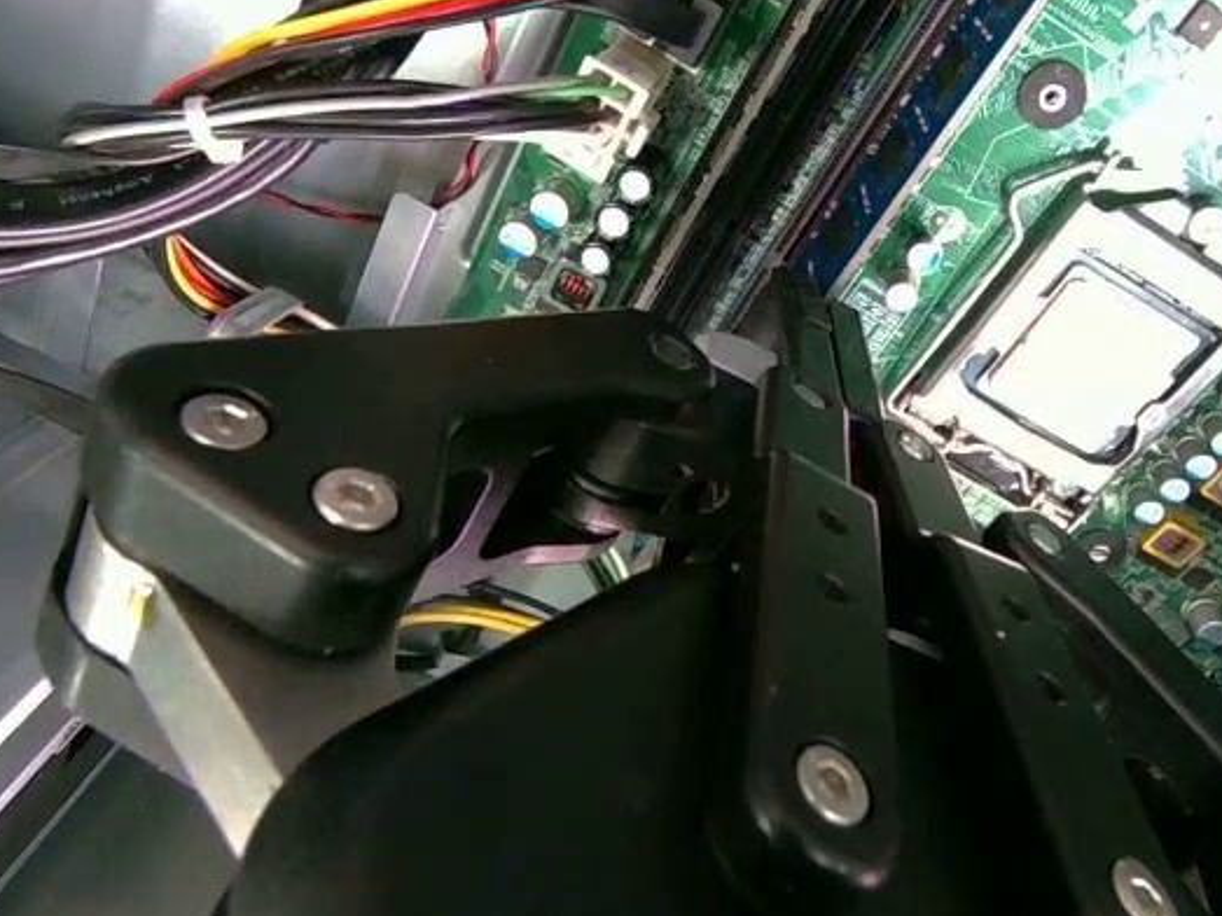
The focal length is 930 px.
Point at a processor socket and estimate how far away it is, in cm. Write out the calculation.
Position in the image: (1108, 323)
Endpoints: (991, 450), (1184, 244)
Span in the image = sqrt((1184 - 991)^2 + (450 - 244)^2) = 282 px
Real span ≈ 5.6 cm
Distance = focal length * real span / span in the image = 930 * 5.6 / 282 = 18.5 cm
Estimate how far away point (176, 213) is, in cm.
14.1
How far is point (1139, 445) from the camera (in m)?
0.19
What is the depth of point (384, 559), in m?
0.07
